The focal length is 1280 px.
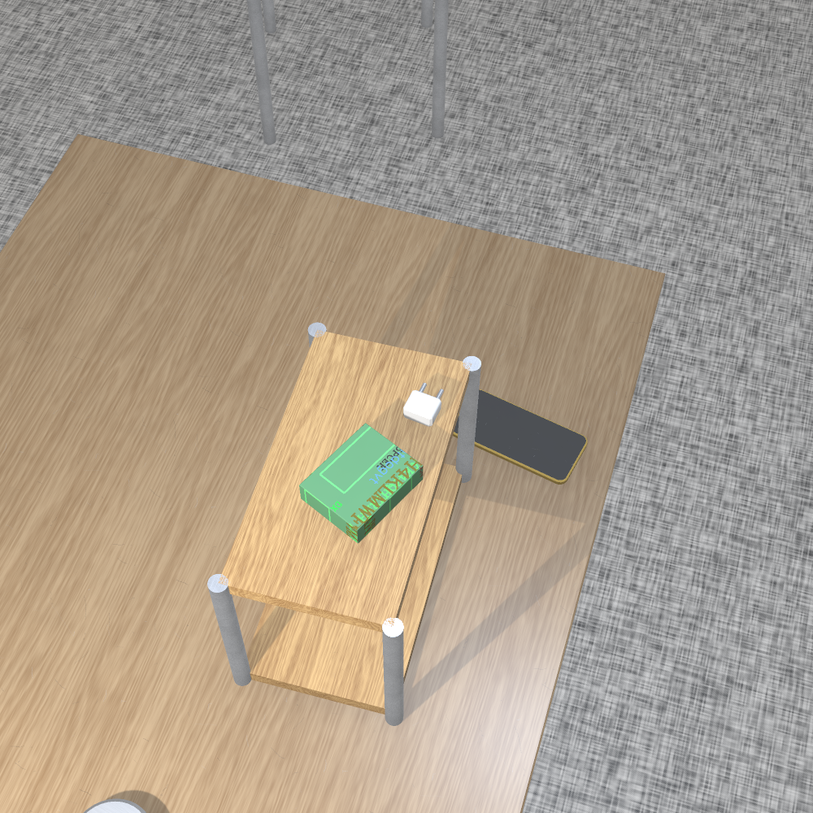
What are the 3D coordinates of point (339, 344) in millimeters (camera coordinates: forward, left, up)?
(1361, 71, 66)

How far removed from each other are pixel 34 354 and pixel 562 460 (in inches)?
26.80

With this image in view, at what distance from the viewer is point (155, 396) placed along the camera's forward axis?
1599 mm

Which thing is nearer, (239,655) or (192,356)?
(239,655)

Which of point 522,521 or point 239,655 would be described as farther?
point 522,521

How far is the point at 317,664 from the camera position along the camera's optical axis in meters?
1.38

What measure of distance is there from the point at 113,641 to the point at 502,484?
482 millimetres

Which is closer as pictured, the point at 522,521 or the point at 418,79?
the point at 522,521

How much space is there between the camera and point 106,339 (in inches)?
64.93

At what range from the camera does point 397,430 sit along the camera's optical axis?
4.264ft

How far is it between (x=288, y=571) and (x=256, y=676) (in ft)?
0.72

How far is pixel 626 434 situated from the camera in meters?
2.46

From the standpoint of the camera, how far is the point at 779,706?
215.0cm

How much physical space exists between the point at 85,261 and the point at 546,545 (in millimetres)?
733

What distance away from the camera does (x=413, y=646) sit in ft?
4.59

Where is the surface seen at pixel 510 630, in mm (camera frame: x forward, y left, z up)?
(1423, -116, -248)

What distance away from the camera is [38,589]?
1.45 m
